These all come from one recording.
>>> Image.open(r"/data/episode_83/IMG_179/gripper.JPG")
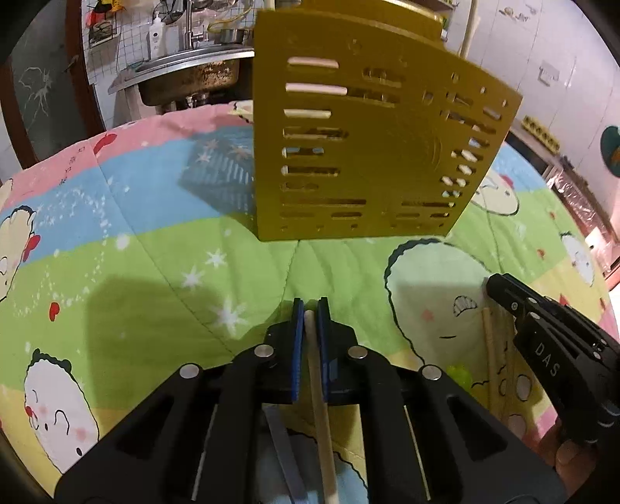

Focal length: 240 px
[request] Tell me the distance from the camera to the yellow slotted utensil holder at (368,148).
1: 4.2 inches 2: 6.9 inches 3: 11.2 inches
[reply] 1
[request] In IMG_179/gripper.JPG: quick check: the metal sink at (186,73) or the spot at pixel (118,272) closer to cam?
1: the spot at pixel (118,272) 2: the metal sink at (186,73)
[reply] 1
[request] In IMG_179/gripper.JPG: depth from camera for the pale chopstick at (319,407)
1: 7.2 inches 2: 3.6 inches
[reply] 2
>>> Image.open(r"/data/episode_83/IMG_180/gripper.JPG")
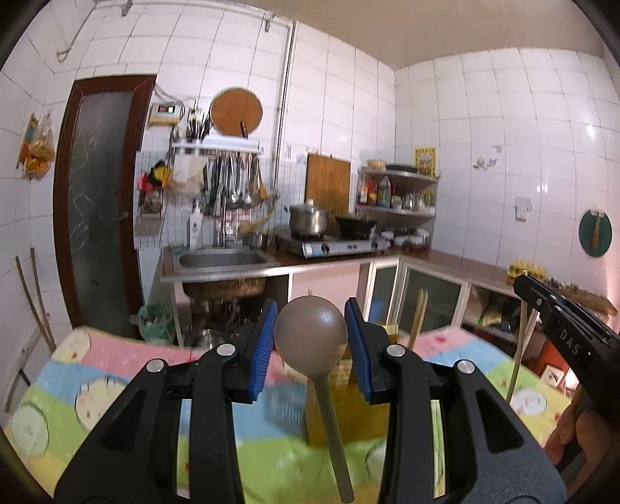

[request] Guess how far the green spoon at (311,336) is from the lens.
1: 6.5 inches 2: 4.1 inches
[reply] 2
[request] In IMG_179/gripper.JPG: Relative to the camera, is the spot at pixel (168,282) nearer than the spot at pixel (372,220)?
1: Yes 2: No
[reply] 1
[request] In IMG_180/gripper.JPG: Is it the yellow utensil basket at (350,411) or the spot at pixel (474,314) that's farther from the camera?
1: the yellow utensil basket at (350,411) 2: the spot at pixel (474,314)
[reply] 2
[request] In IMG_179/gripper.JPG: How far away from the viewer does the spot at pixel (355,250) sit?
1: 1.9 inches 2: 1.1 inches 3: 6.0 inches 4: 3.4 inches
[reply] 3
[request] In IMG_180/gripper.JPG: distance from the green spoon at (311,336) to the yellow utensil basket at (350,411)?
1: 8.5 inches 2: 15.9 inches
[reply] 1
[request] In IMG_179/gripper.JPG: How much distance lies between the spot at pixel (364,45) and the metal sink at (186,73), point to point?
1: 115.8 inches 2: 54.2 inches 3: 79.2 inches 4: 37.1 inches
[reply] 4
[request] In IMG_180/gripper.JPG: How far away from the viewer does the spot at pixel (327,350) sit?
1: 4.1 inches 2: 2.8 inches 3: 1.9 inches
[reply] 1
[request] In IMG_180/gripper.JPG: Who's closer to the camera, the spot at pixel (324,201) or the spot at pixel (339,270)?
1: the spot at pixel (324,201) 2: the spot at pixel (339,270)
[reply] 2
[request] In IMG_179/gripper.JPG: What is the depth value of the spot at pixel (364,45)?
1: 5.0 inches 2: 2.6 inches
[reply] 2
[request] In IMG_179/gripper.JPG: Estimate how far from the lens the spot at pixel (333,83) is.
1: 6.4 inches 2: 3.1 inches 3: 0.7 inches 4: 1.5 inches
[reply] 2
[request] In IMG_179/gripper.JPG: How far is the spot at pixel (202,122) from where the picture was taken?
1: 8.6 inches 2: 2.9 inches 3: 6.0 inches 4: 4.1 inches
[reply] 1
